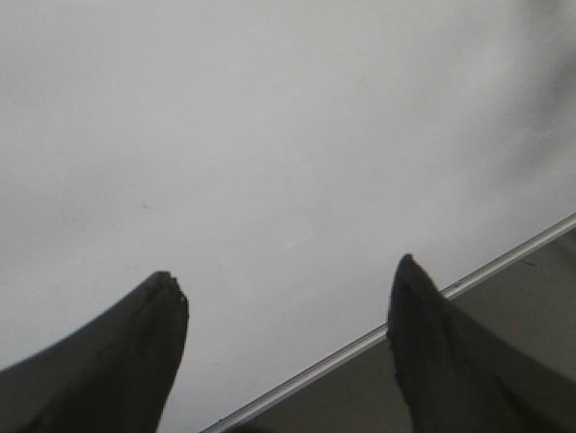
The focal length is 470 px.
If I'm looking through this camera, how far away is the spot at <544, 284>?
It's 118.5 centimetres away.
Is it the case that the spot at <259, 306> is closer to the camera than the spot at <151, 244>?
no
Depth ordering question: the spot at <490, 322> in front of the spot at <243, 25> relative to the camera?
no
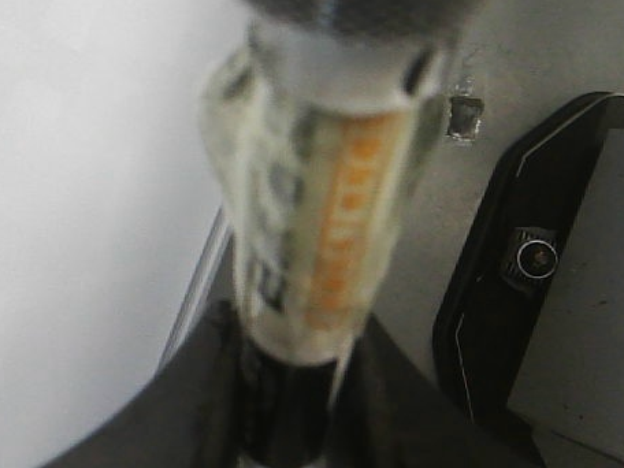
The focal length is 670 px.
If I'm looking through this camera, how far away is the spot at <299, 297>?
It's 8.9 centimetres away.
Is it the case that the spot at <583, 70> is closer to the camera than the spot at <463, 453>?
no
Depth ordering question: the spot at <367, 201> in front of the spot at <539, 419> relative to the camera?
yes
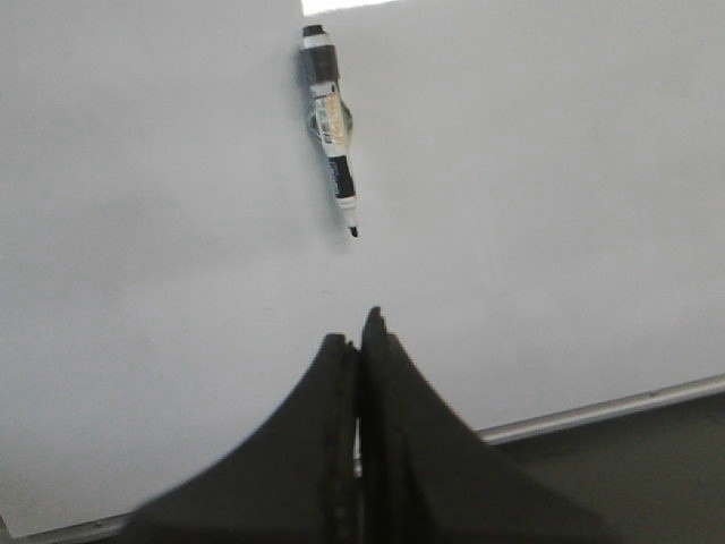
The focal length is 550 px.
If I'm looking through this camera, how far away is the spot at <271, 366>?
It's 44.5 centimetres away.
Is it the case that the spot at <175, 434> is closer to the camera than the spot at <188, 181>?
no
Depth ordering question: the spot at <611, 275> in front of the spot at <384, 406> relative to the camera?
no
